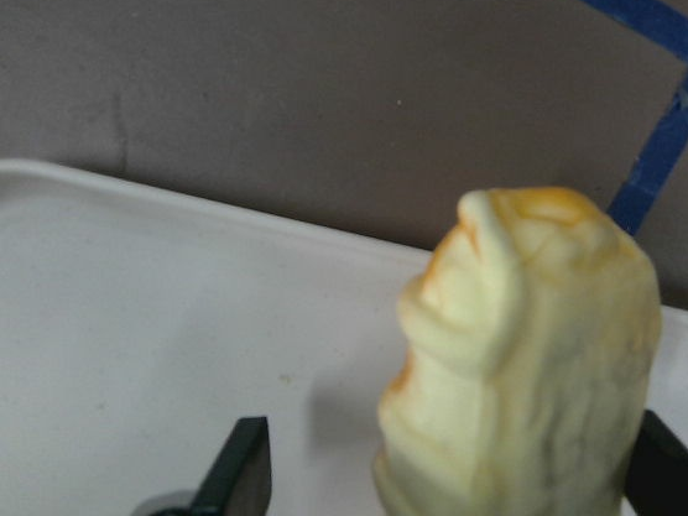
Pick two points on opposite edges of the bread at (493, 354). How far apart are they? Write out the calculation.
Real span: about 5.2 cm
Opposite edges: (407, 338), (646, 384)
Span in the image = sqrt((646 - 407)^2 + (384 - 338)^2) = 243 px
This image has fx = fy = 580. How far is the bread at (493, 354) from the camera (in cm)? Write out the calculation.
Depth = focal length * real span / span in the image = 580 * 5.2 / 243 = 12.4 cm
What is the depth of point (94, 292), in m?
0.151
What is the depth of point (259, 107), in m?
0.151
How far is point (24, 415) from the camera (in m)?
0.153
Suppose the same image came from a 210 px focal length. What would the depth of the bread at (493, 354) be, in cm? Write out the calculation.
Depth = focal length * real span / span in the image = 210 * 5.2 / 243 = 4.5 cm
